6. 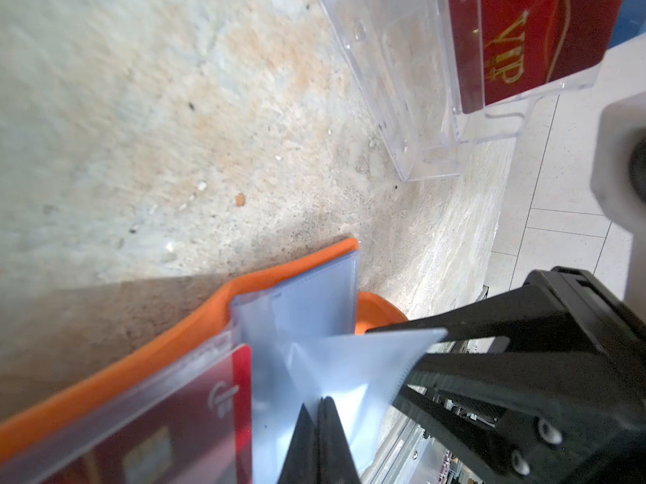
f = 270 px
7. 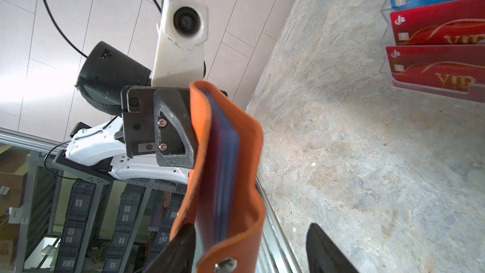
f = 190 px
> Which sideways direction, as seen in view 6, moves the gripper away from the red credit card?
left
